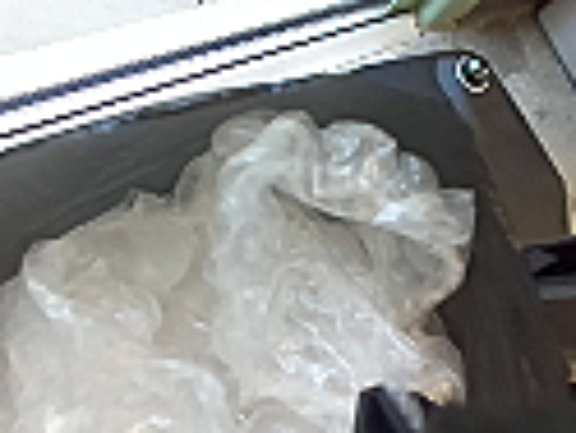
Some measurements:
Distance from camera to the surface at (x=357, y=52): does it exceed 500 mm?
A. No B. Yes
B

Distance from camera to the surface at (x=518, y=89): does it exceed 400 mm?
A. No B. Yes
B

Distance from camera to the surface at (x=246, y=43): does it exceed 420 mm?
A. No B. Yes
B

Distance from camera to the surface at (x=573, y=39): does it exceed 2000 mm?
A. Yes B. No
B

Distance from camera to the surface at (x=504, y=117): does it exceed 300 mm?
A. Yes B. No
A

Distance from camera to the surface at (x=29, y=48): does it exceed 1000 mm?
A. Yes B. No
B

